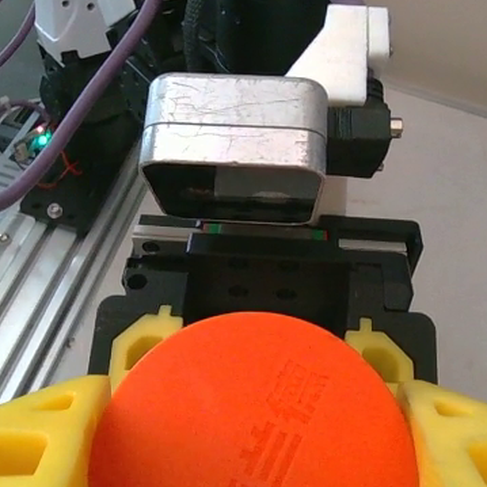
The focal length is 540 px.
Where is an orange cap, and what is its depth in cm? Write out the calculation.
Location: (250, 432)
Opposite edges: (98, 428), (408, 428)
Apparent span = 408 − 98 = 310 px
Physical span ≈ 4.7 cm
Distance from the camera = focal length × physical span ÷ apparent span = 540 × 4.7 ÷ 310 = 8.2 cm
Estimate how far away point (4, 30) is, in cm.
62.8
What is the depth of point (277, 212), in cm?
13.1
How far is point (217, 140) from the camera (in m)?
0.11
